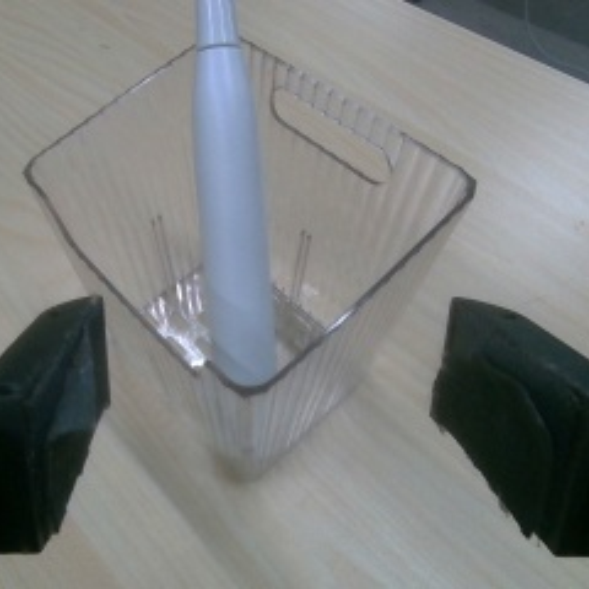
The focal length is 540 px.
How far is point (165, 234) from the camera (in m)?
0.24
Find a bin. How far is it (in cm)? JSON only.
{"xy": [74, 209], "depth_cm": 19.1}
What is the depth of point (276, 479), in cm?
21.8
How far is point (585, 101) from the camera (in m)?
0.34
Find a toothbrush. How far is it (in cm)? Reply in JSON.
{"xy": [234, 209], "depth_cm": 18.0}
